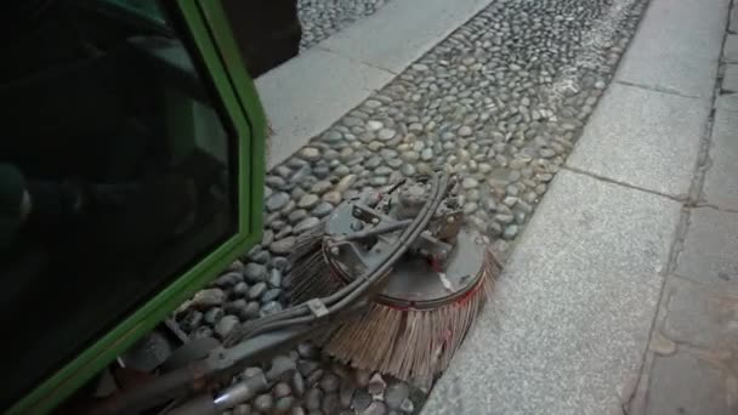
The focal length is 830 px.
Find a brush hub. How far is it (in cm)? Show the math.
Pixel: (425, 257)
Opposite edges: (327, 223), (482, 272)
Size in the image = √((482 − 327)² + (272 − 223)²) = 163 px
Actual size ≈ 53.1 cm
Depth = focal length × actual size ÷ size in the image = 830 × 53.1 ÷ 163 = 270.4 cm
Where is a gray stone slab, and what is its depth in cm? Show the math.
Pixel: (643, 138)
Opposite edges: (577, 143), (703, 134)
Size in the image = √((703 − 577)² + (143 − 134)²) = 126 px
Actual size ≈ 59.0 cm
Depth = focal length × actual size ÷ size in the image = 830 × 59.0 ÷ 126 = 388.7 cm
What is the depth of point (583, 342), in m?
2.85
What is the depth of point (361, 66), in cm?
433.3
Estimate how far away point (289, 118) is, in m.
3.87
